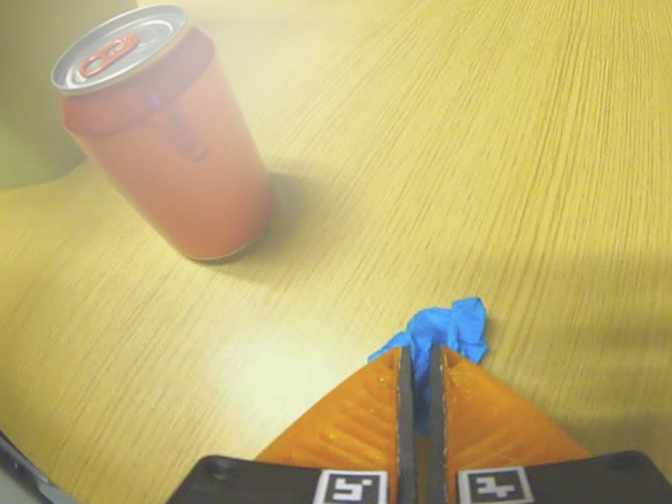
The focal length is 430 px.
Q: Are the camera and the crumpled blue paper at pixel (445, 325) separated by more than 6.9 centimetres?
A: yes
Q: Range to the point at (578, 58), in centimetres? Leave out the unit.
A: 26.5
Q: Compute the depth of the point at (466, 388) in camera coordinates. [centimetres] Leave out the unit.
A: 12.1
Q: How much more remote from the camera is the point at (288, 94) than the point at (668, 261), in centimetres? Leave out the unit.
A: 10.6
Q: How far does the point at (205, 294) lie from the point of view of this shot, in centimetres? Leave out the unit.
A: 20.8
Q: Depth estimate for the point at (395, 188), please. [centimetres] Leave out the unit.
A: 22.3
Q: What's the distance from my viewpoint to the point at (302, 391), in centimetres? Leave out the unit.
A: 17.5
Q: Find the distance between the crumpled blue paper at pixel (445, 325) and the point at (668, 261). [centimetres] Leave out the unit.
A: 12.4
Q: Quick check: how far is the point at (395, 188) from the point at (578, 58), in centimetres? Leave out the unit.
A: 20.3
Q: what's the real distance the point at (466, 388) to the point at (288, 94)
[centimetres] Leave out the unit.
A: 24.2
